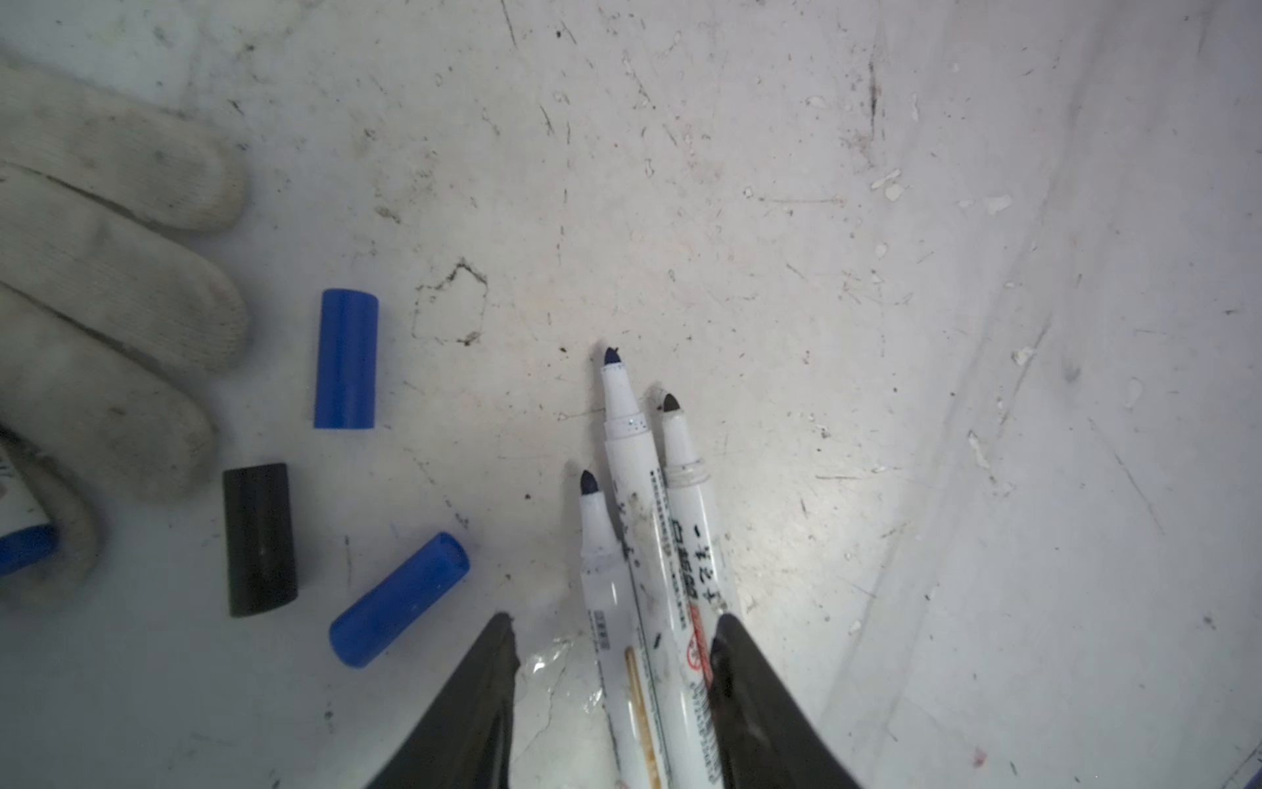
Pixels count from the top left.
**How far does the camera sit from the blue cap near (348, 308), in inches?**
4.5in

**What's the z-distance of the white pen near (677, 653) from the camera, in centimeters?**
12.0cm

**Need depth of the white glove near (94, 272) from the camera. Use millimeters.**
115mm

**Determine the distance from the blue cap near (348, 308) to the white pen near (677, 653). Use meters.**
0.122m

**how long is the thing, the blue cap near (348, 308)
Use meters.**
0.033m

